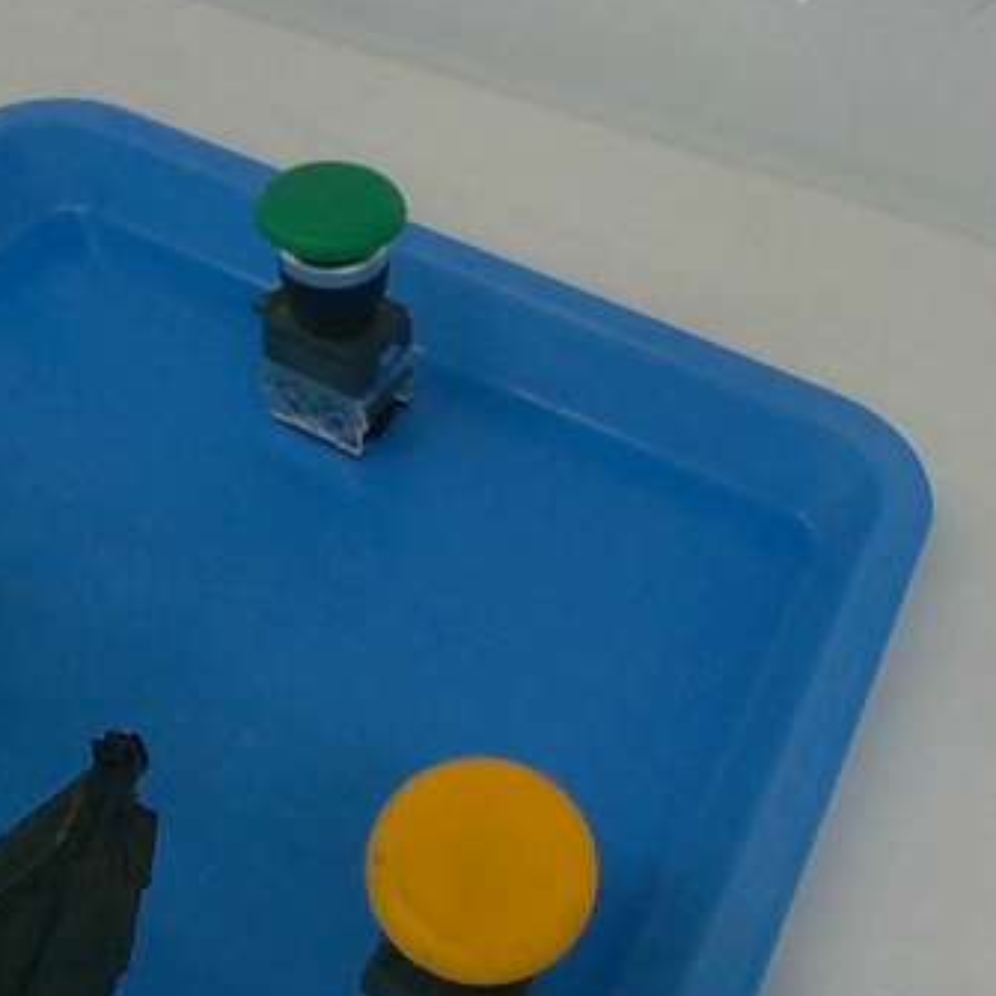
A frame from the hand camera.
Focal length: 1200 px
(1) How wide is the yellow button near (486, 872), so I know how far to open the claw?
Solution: About 3.7 centimetres.
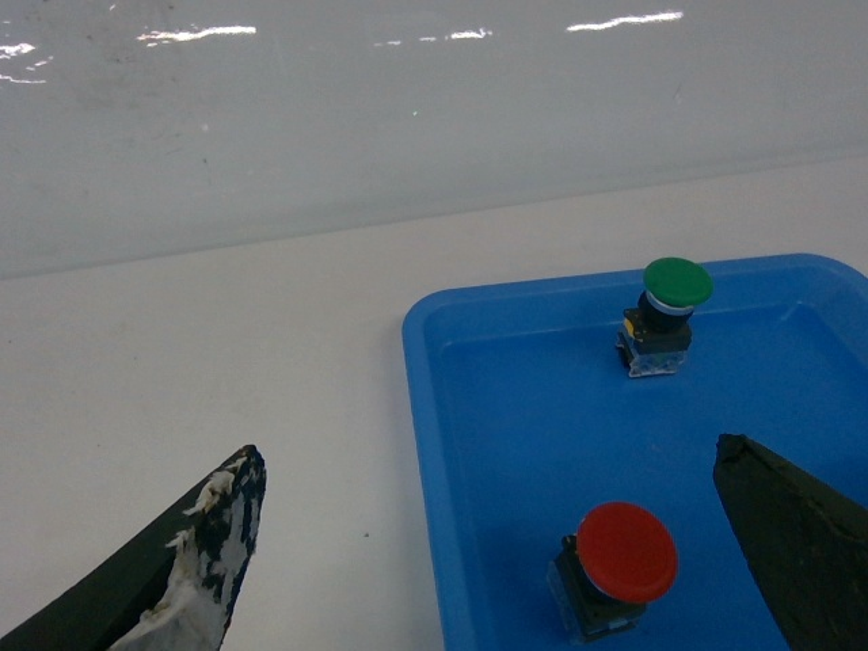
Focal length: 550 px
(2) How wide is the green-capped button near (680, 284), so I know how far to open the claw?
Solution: About 3.8 centimetres.
